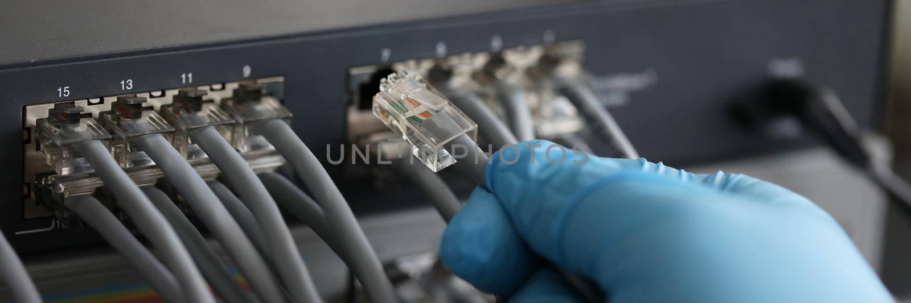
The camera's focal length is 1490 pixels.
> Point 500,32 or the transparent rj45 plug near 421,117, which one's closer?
It's the transparent rj45 plug near 421,117.
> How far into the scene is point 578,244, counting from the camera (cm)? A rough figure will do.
The camera is 25 centimetres from point 578,244.
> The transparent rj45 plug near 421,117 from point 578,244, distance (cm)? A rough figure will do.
Somewhere around 4 centimetres.
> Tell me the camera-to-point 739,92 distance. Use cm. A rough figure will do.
Roughly 36 centimetres.
